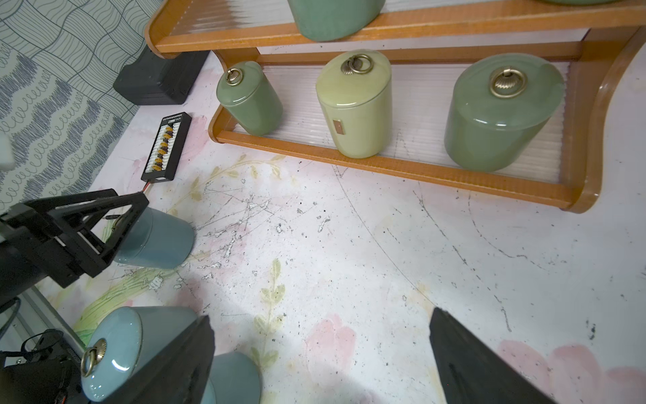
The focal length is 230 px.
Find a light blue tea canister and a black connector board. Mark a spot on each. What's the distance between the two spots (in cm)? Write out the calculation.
Light blue tea canister: pixel (135, 331), depth ≈ 23.2 cm
Black connector board: pixel (162, 162), depth ≈ 44.7 cm
Difference across the image ≈ 22.9 cm
Depth difference = 44.7 - 23.2 = 21.5 cm
Total distance = sqrt(difference across the image^2 + depth difference^2) = sqrt(22.9^2 + 21.5^2) = 31.4 cm
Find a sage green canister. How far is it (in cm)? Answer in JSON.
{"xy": [510, 89], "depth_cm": 17.4}
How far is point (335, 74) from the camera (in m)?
0.233
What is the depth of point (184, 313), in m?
0.288
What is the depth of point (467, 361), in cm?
7.1
